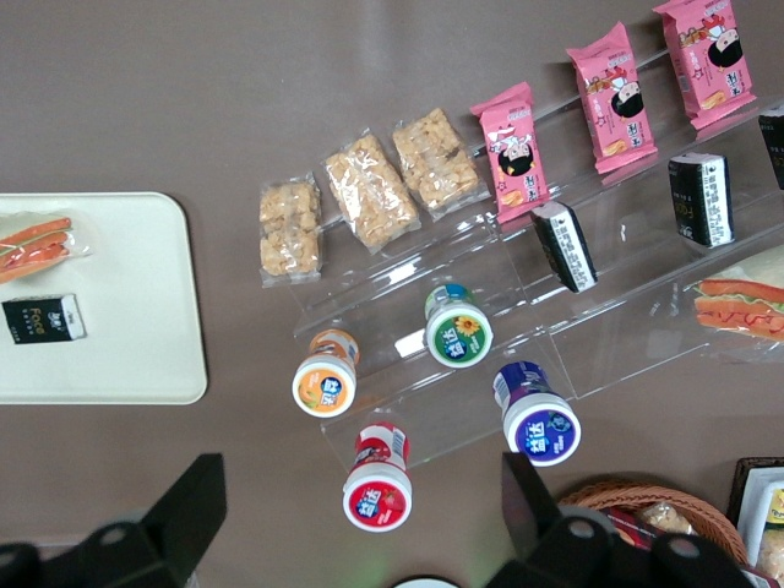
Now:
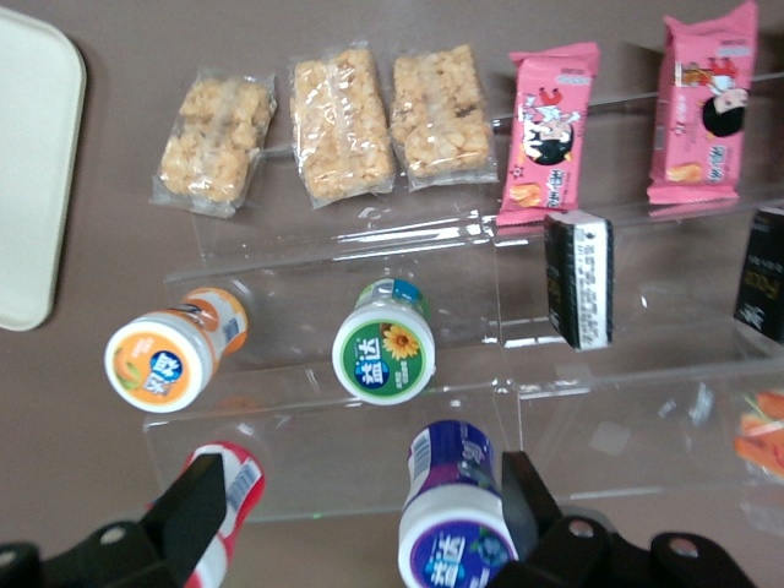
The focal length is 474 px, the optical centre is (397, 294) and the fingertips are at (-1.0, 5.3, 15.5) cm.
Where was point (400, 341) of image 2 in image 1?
[467, 325]
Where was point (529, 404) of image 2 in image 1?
[560, 336]
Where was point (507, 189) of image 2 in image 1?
[499, 199]
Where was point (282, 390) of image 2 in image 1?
[393, 382]
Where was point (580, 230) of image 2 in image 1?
[553, 220]
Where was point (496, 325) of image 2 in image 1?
[521, 289]
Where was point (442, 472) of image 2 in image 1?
[518, 391]
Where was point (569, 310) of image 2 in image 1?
[563, 270]
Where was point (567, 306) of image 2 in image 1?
[562, 268]
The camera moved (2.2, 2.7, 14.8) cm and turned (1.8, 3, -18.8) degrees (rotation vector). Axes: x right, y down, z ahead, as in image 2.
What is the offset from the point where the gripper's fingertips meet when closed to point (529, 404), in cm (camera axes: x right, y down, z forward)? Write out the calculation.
Same point in image 1: (560, 336)
Lens distortion: small, but there's too little parallax to triangulate reliably
Depth by eye ≈ 28.3 cm
Right of the camera = (x - centre x) * depth / focal length = (529 - 397) * 28.3 / 474 = 7.9 cm
Down from the camera = (y - centre y) * depth / focal length = (404 - 294) * 28.3 / 474 = 6.6 cm
Offset = (right, down, depth) - fingertips = (7.9, 6.6, 28.3) - (-1.0, 5.3, 15.5) = (8.9, 1.3, 12.8) cm
Would the fingertips close on that exact spot? no
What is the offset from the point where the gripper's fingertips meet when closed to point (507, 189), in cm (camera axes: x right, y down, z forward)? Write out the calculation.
Same point in image 1: (499, 199)
Lens distortion: small
Without the rotation = (499, 199) rotated by (-1.8, -3, 18.8) degrees = (496, 248)
Shift in y = 248 - 189 = 59 px
Pixels from centre = 248 - 294 = -46 px
Depth = (focal length * move down - pixels from centre * move ahead) / shift = (474 * 2.7 - (-46) * 14.8) / 59 = (1279.8 - (-680.8)) / 59 = 1960.6 / 59 = 33.2 cm
Right of the camera = (x - centre x) * depth / focal length = (507 - 397) * 33.2 / 474 = 7.7 cm
Down from the camera = (y - centre y) * depth / focal length = (189 - 294) * 33.2 / 474 = -7.4 cm
Offset = (right, down, depth) - fingertips = (7.7, -7.4, 33.2) - (-1.0, 5.3, 15.5) = (8.7, -12.7, 17.7) cm
Would the fingertips close on that exact spot? no
